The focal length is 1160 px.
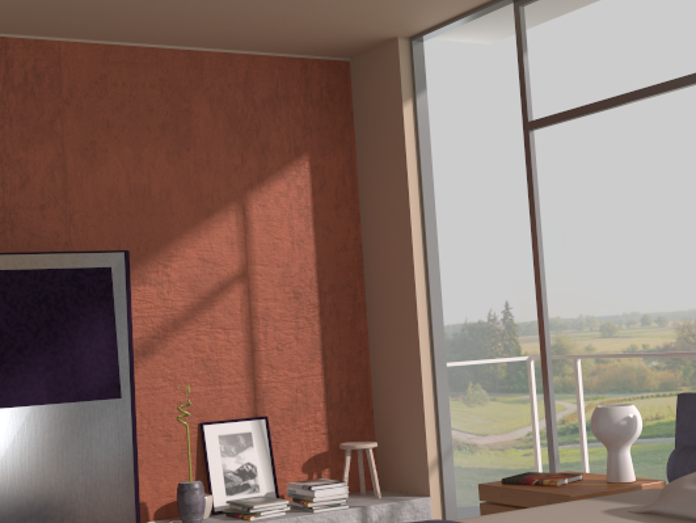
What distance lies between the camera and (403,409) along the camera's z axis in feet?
24.4

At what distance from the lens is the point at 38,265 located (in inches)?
245

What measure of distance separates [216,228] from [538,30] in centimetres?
1818

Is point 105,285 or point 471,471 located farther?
point 471,471

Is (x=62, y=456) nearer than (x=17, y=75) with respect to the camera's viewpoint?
Yes

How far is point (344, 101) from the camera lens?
7.82 meters

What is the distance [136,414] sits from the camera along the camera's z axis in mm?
6854

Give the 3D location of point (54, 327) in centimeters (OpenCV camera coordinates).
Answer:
(-159, 35, 621)

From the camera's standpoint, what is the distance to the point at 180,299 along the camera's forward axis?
7.07m

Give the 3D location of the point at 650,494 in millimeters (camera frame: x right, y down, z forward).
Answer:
(1235, 955, 4832)

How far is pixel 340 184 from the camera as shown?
775cm

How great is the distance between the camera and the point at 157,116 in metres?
7.09

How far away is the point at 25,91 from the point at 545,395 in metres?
3.44

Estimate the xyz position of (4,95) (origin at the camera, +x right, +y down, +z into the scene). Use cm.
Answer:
(-198, -96, 660)

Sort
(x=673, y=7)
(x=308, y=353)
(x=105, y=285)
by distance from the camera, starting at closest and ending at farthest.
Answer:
(x=105, y=285), (x=308, y=353), (x=673, y=7)

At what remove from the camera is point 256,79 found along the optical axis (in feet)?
24.6

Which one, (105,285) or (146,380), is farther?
(146,380)

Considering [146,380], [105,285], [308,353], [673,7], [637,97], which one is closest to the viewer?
[637,97]

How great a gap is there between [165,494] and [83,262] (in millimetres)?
1539

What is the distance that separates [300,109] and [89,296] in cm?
208

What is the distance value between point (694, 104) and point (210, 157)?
18.4m

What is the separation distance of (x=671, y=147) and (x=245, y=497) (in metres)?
18.5

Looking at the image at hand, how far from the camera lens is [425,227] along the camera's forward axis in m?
7.34
